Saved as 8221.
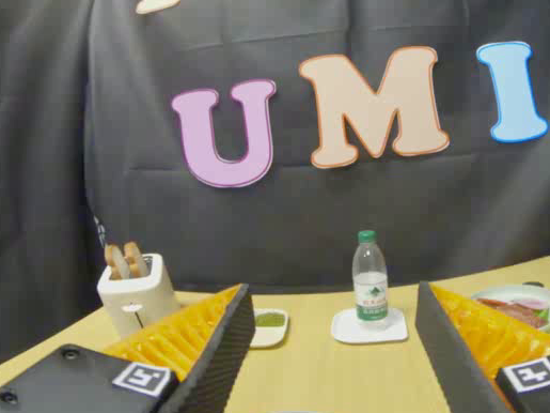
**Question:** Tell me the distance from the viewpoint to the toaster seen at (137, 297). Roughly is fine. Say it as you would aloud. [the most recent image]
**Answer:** fifty-four centimetres

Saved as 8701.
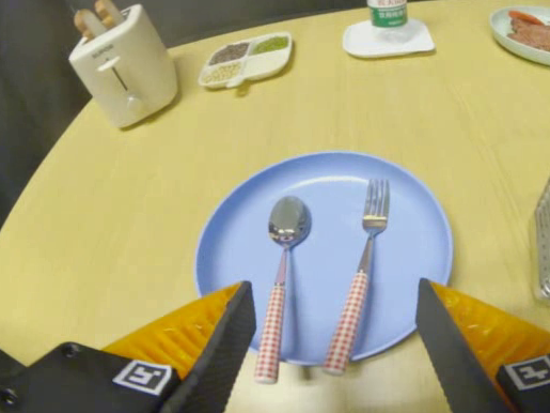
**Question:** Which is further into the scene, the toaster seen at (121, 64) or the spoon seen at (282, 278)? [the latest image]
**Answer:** the toaster

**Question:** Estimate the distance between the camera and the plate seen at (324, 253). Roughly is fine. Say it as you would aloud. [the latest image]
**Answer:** twenty-nine centimetres

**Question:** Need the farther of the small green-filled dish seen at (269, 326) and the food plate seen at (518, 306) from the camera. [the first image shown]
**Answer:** the small green-filled dish

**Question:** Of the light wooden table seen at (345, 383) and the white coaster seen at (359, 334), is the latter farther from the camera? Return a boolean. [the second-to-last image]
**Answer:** true

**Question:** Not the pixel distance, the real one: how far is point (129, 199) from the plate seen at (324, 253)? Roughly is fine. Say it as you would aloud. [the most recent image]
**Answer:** twenty-four centimetres

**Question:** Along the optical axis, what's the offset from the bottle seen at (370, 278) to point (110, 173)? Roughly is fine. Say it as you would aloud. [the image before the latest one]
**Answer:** forty-one centimetres

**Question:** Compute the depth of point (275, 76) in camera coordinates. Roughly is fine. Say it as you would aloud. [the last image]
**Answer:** forty-nine centimetres

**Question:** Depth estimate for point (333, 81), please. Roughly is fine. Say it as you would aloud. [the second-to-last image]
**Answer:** seventy-eight centimetres

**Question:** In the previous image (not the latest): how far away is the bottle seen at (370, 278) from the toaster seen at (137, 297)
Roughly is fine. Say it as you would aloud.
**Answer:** forty centimetres

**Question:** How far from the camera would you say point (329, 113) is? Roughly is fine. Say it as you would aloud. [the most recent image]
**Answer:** forty centimetres

